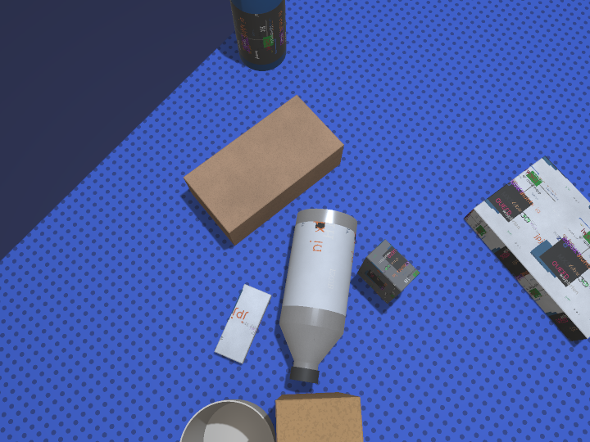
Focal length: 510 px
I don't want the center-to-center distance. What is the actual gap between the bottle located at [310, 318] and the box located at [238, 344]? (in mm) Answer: 21 mm
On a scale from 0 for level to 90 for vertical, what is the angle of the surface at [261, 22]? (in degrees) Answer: 90 deg
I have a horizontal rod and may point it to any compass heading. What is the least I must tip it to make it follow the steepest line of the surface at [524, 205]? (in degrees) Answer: 0 deg
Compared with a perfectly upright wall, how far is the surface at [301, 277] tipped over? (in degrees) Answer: 57 deg
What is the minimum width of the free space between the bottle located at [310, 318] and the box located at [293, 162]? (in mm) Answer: 26 mm
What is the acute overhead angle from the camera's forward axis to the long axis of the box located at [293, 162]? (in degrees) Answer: 51 deg
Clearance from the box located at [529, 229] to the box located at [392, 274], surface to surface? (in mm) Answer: 113 mm
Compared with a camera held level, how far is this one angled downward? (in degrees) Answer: 73 deg
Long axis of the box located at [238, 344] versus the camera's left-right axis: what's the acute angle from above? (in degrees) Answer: 68 deg
